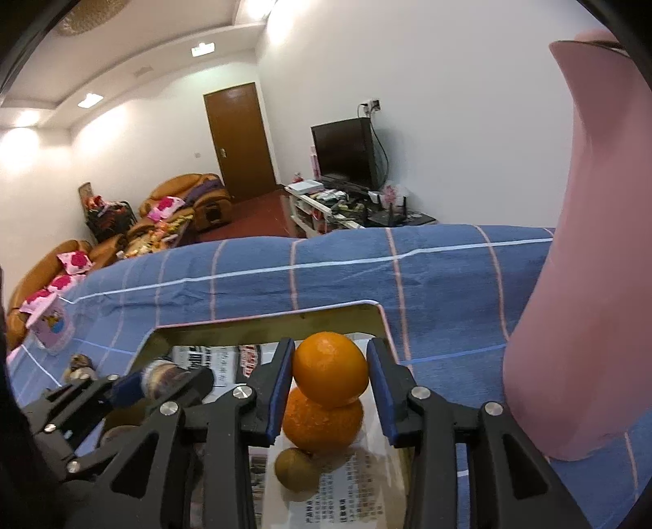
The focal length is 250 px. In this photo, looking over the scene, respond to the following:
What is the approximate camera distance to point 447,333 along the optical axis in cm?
18.4

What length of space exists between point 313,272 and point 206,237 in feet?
10.229

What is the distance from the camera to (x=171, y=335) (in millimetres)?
191

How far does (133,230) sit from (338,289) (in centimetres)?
357.3

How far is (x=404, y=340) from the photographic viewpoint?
18.9cm

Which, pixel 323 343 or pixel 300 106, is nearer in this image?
pixel 323 343

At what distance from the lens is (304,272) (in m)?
0.218

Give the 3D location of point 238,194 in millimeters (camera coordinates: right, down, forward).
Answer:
(-1564, -1492, 3960)

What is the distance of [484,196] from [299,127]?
91.00 inches

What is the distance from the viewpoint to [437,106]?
85.2 cm

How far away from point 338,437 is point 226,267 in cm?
19.4

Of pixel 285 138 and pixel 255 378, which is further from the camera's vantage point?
pixel 285 138

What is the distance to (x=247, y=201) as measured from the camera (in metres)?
4.012

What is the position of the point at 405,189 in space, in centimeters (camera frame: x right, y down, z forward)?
(44.1, -52.1, 132.8)

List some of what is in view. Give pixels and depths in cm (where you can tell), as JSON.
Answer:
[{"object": "small brown-green fruit", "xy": [296, 468], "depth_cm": 10.2}, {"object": "smooth orange", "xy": [330, 371], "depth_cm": 10.0}, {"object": "tall pink container", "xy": [590, 285]}]

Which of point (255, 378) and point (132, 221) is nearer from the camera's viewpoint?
point (255, 378)

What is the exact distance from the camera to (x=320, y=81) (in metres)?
1.630

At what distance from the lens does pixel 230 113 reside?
3250 millimetres
